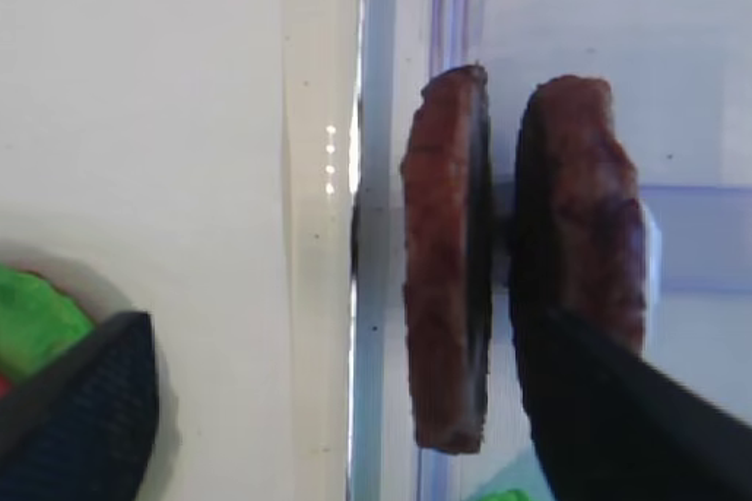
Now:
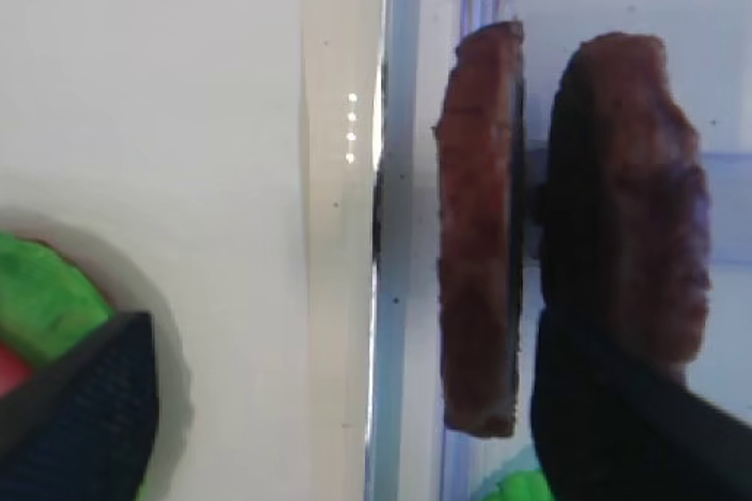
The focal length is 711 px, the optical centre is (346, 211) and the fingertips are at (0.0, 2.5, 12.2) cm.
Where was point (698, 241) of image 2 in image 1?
[634, 266]
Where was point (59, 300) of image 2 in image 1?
[52, 329]
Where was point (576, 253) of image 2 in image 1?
[533, 280]
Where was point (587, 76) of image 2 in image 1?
[541, 116]
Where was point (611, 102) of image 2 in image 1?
[559, 140]
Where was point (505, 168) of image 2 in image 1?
[462, 201]
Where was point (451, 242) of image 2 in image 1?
[415, 270]
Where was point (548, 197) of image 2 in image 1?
[514, 228]
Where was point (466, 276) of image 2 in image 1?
[428, 300]
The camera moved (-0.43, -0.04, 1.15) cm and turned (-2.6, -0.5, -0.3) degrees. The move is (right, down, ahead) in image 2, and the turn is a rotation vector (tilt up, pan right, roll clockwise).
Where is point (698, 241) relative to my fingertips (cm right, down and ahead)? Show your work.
Match in image 1: (634, 266)
Lens distortion: small
Without the rotation = (634, 266) rotated by (2.6, 0.5, 0.3) degrees = (640, 235)
Disparity in x = 640 - 698 = -58 px
Pixels from centre = 640 - 346 = 294 px
Depth = (focal length * move right - pixels from centre * move ahead) / disparity = (711 * (-0.43) - 294 * 1.15) / (-58) = (-305.73 - 338.1) / (-58) = -643.83 / (-58) = 11.1 cm
Right of the camera = (x - centre x) * depth / focal length = (698 - 346) * 11.1 / 711 = 5.5 cm
Down from the camera = (y - centre y) * depth / focal length = (241 - 211) * 11.1 / 711 = 0.5 cm
Offset = (right, down, depth) - fingertips = (5.5, 0.5, 11.1) - (0.0, 2.5, 12.2) = (5.5, -2.0, -1.1) cm
Is that point where the fingertips would close? no
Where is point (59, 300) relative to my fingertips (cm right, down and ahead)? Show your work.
Match in image 1: (52, 329)
Lens distortion: small
Without the rotation = (52, 329) rotated by (2.6, 0.5, 0.3) degrees = (61, 294)
Disparity in y = 294 - 300 = -6 px, too small to triangulate
Depth ≈ 21.2 cm
Right of the camera = (x - centre x) * depth / focal length = (59 - 346) * 21.2 / 711 = -8.6 cm
Down from the camera = (y - centre y) * depth / focal length = (300 - 211) * 21.2 / 711 = 2.7 cm
Offset = (right, down, depth) - fingertips = (-8.6, 2.7, 21.2) - (0.0, 2.5, 12.2) = (-8.6, 0.2, 9.0) cm
Is that point where the fingertips would close? no
